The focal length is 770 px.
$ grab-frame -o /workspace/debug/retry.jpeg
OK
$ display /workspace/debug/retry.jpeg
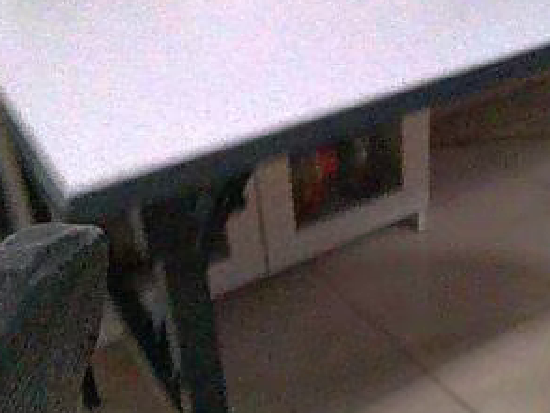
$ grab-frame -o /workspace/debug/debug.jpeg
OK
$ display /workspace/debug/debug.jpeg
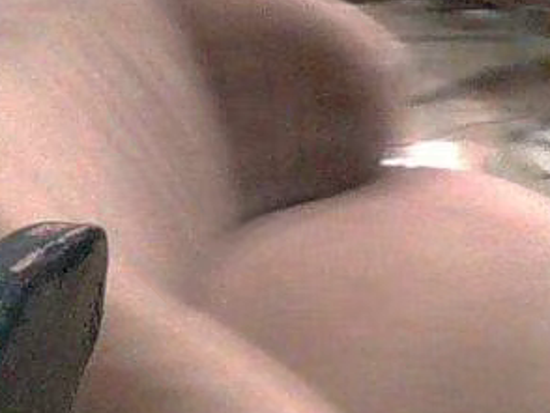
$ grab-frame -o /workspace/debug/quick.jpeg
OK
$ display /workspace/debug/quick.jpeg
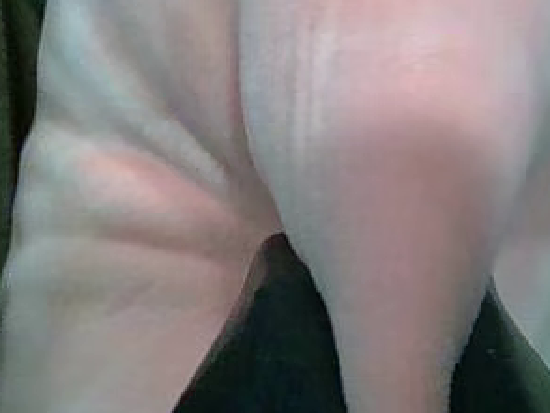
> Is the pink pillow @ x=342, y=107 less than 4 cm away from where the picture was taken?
No
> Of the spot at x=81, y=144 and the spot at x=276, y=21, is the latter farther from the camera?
No
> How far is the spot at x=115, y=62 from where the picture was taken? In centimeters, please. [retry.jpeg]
Approx. 45.0 cm
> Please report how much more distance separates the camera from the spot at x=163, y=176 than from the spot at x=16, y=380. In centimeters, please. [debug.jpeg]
Approx. 67.7 cm
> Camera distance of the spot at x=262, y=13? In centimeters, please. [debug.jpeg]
Approx. 86.8 cm
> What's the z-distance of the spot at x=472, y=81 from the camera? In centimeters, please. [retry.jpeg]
Approx. 39.5 cm
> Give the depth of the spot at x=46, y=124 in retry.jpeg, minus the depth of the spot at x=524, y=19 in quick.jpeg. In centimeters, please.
30.2 cm
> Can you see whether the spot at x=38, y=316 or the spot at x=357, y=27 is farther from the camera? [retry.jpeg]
The spot at x=357, y=27
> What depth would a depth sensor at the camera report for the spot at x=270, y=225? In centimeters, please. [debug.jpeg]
Approx. 89.1 cm
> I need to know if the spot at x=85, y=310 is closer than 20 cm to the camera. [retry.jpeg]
Yes
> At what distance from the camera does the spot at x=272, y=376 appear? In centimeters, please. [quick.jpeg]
Approx. 6.1 cm
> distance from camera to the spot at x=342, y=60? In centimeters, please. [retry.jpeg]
Approx. 41.4 cm
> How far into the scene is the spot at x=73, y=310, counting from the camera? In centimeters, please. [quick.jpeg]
Approx. 12.2 cm
